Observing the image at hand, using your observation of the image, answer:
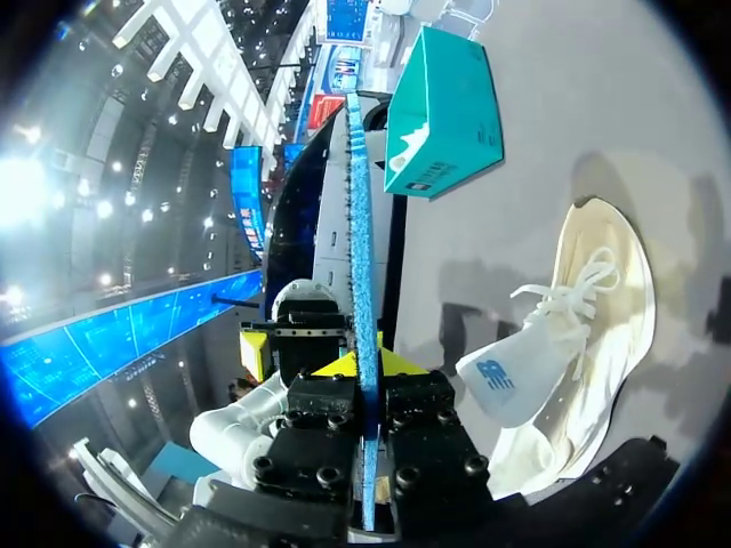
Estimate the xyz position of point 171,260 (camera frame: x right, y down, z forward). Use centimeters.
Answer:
(-461.6, -4.4, 423.5)

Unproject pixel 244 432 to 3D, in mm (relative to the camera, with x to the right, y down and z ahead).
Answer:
(-247, 333, 341)

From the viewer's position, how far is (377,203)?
2.611 meters

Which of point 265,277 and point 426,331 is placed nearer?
point 426,331

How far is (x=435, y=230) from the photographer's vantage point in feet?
2.089

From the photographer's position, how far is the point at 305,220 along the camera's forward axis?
2.638m

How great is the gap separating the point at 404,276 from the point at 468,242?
1.546ft

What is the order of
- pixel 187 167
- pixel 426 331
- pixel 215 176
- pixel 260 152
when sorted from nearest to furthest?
pixel 426 331, pixel 187 167, pixel 215 176, pixel 260 152

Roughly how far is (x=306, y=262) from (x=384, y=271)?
88.4 centimetres

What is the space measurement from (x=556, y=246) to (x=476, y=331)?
22.4cm

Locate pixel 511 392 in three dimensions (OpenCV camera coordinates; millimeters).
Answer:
(84, 77, 112)

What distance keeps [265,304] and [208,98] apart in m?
5.752

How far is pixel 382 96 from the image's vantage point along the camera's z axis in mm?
2610

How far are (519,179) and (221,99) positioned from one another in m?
7.304

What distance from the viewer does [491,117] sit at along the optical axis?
12.71 inches

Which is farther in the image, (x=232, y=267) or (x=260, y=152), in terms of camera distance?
(x=232, y=267)

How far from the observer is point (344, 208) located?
8.367ft

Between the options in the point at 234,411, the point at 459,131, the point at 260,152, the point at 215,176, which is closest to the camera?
the point at 459,131

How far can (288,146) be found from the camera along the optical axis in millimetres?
5946

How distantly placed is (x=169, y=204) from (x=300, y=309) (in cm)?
588.6

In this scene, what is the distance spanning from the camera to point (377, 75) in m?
4.940

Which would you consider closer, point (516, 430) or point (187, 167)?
point (516, 430)

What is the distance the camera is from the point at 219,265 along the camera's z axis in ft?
19.996
